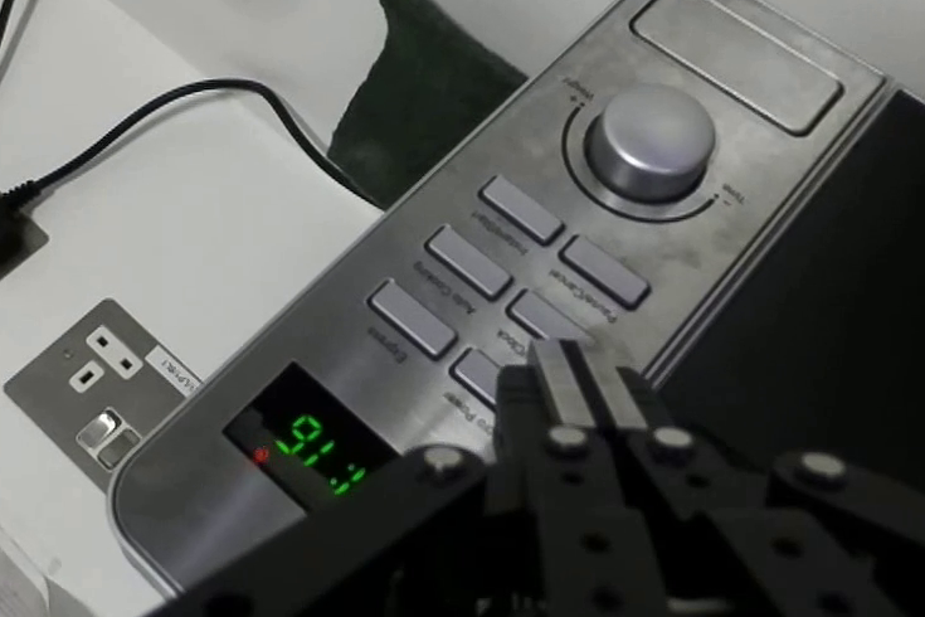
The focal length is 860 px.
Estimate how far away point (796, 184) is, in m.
0.234
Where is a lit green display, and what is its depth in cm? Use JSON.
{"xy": [312, 437], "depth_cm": 19.9}
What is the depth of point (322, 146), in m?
0.564
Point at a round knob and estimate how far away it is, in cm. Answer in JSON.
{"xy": [652, 142], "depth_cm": 22.5}
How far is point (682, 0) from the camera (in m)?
0.262
